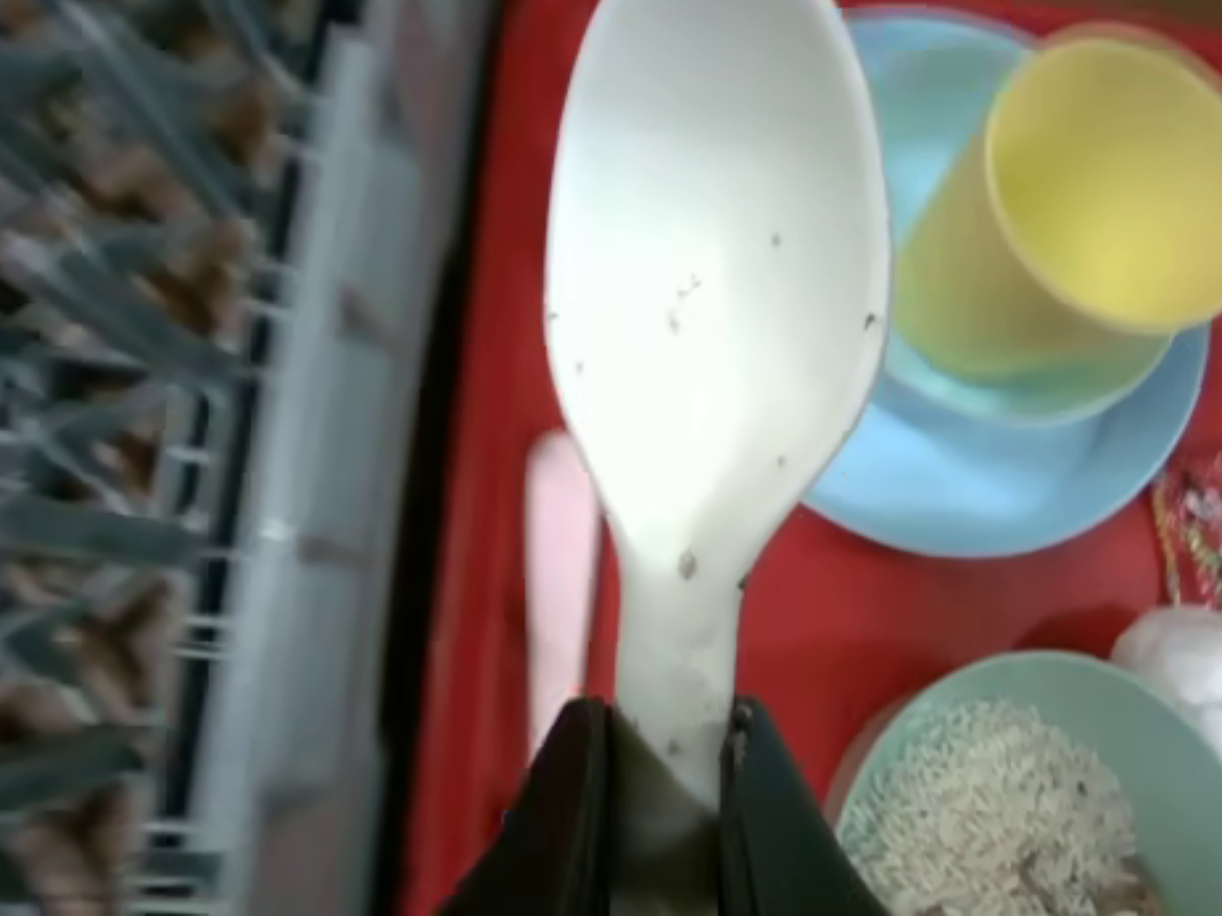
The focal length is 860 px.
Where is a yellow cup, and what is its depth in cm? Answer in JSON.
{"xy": [1091, 230], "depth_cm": 21.6}
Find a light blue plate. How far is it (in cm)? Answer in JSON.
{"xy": [951, 484], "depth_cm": 27.5}
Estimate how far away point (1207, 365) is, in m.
0.302
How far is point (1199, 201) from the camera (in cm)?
21.1
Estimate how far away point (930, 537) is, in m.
0.262
